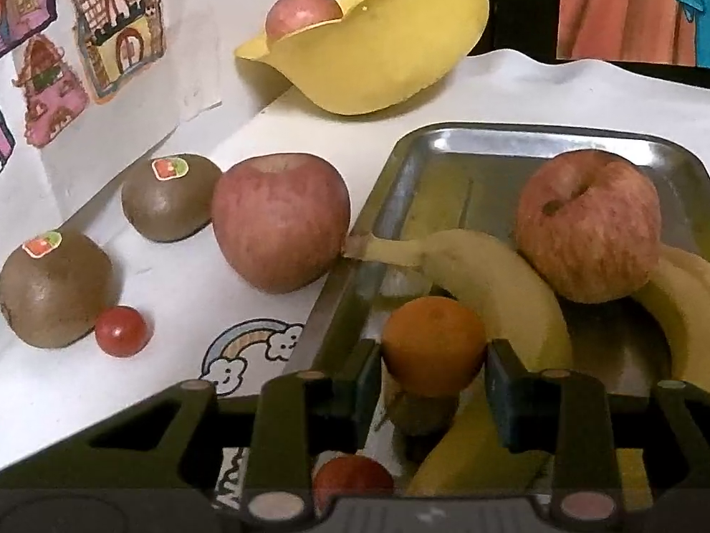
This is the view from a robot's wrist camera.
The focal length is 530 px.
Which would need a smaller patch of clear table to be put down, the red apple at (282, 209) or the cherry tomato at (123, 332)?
the cherry tomato
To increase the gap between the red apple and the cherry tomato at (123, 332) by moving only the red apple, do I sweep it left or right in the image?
right
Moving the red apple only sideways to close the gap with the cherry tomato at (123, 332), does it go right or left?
left
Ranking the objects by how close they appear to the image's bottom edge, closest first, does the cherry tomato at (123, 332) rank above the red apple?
yes
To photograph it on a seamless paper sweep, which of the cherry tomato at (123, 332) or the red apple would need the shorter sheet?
the cherry tomato
